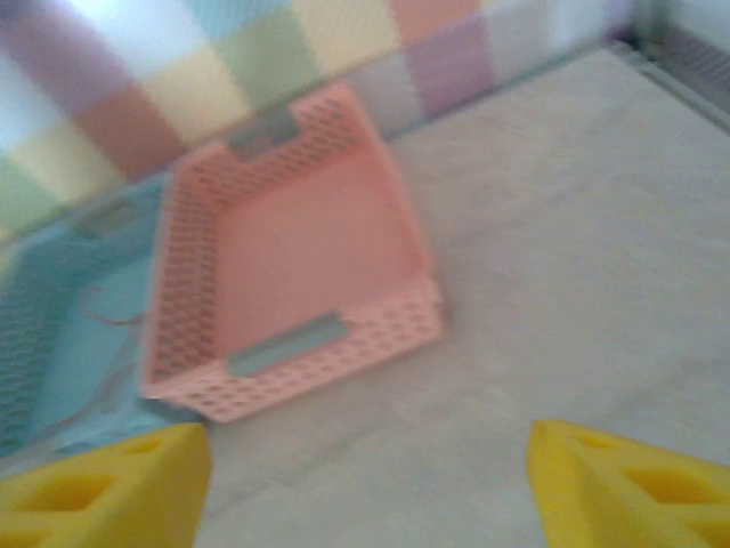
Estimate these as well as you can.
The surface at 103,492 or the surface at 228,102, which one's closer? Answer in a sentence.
The surface at 103,492 is closer to the camera.

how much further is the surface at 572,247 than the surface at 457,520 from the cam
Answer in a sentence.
My estimate is 8.2 cm.

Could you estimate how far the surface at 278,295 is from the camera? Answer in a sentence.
Its depth is about 41.9 cm.

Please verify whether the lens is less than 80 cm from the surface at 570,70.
Yes

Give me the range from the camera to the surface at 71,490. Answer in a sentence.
I'd say 7.1 cm.

